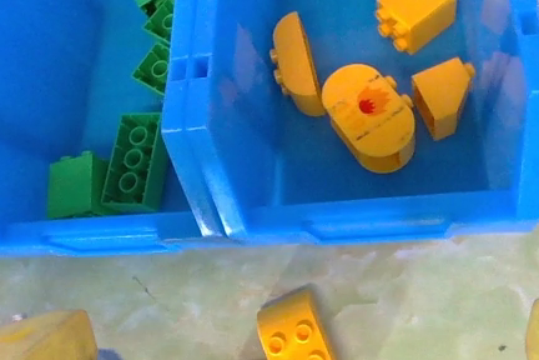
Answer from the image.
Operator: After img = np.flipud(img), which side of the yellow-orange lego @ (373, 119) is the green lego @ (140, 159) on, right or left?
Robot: Left.
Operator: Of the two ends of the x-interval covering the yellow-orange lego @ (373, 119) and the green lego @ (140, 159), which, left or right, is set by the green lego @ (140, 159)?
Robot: Left.
